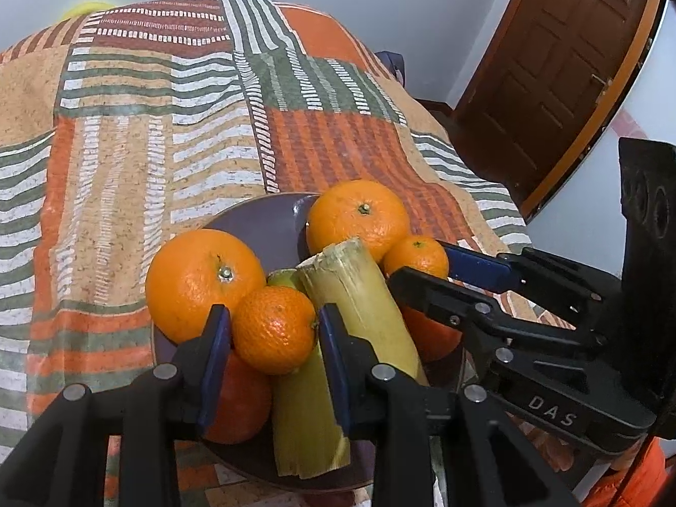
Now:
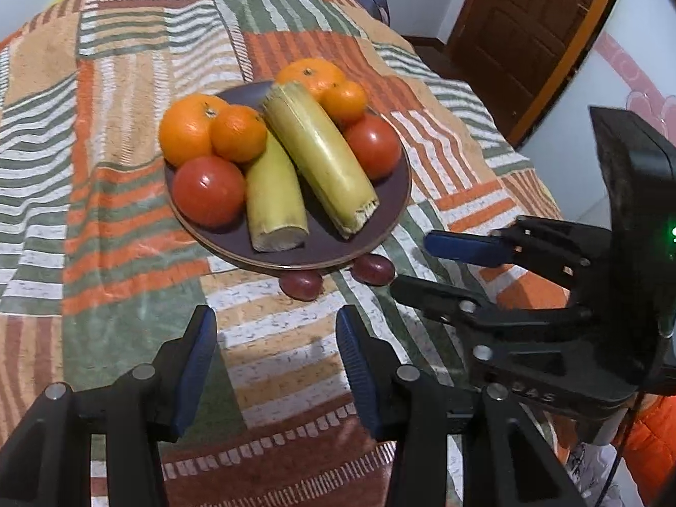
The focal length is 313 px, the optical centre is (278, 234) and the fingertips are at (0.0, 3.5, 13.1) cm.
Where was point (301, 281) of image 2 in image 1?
[333, 501]
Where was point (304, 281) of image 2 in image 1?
[336, 501]
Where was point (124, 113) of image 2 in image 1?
[103, 216]
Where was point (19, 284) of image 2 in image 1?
out of view
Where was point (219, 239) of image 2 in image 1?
[231, 453]
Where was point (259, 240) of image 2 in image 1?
[288, 472]
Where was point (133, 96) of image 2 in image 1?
[117, 188]
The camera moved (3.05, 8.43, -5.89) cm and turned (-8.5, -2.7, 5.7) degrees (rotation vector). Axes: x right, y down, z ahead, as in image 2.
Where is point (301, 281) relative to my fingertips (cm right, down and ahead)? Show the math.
In image 1: (333, 501)
Lens distortion: too large to triangulate
Depth ≈ 18.6 cm
Right of the camera = (x - centre x) * depth / focal length = (301 - 278) * 18.6 / 313 = 1.4 cm
Down from the camera = (y - centre y) * depth / focal length = (281 - 234) * 18.6 / 313 = 2.8 cm
Offset = (right, down, depth) - fingertips = (1.4, 2.8, 18.6) - (0.0, 3.5, 13.1) = (1.4, -0.7, 5.5) cm
Between the fingers? no
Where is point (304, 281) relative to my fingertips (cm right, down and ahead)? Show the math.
In image 1: (336, 501)
Lens distortion: too large to triangulate
Depth ≈ 18.5 cm
Right of the camera = (x - centre x) * depth / focal length = (304 - 278) * 18.5 / 313 = 1.5 cm
Down from the camera = (y - centre y) * depth / focal length = (281 - 234) * 18.5 / 313 = 2.8 cm
Offset = (right, down, depth) - fingertips = (1.5, 2.8, 18.5) - (0.0, 3.5, 13.1) = (1.5, -0.7, 5.4) cm
Between the fingers? no
